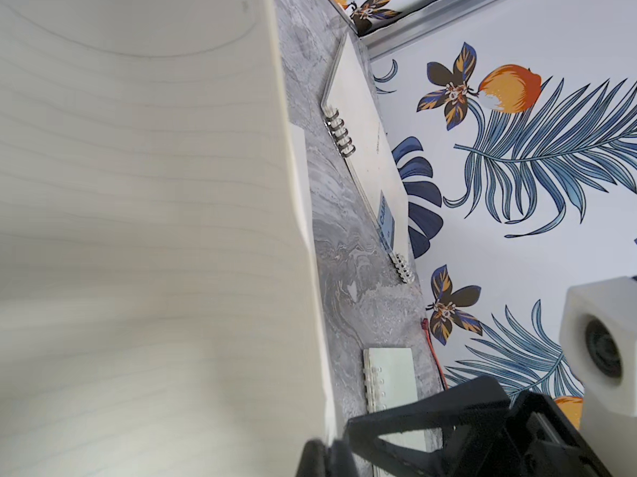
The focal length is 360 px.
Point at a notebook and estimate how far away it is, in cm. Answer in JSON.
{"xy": [339, 111], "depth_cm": 35.5}
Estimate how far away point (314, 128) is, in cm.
32.7
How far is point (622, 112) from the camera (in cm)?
52.1
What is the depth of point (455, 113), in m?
0.614
